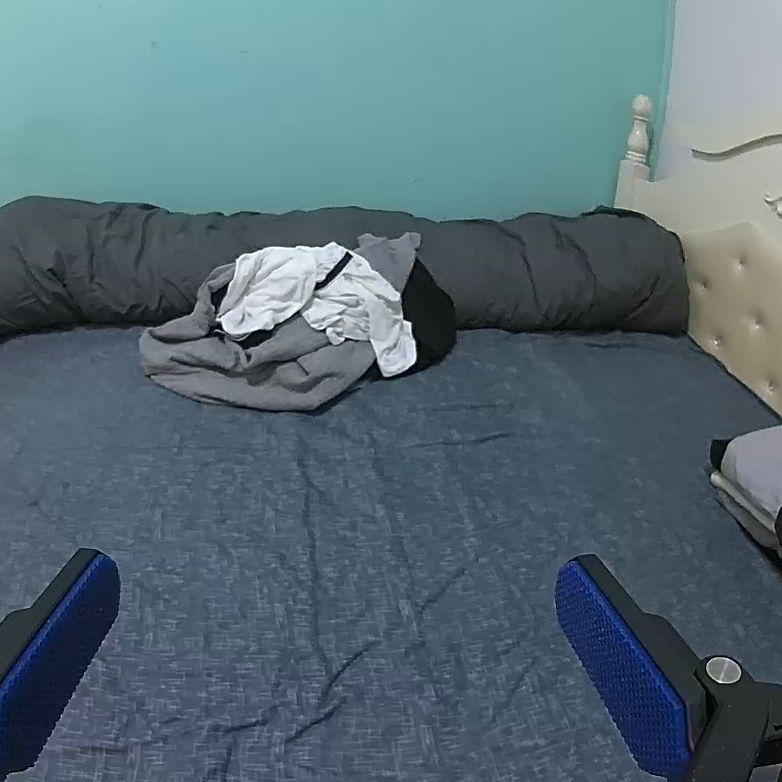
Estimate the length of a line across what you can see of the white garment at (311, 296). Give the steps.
Actual size: about 29.6 cm
Endpoints: (233, 276), (409, 322)
Apparent size = sqrt((409 - 233)^2 + (322 - 276)^2) = 182 px
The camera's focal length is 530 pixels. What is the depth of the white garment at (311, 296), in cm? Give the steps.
Depth = focal length * actual size / apparent size = 530 * 29.6 / 182 = 86.2 cm
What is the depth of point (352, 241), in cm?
104.4
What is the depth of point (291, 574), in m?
0.51
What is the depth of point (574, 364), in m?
0.91
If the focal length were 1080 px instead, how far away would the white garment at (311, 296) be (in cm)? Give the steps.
Depth = focal length * actual size / apparent size = 1080 * 29.6 / 182 = 175.6 cm
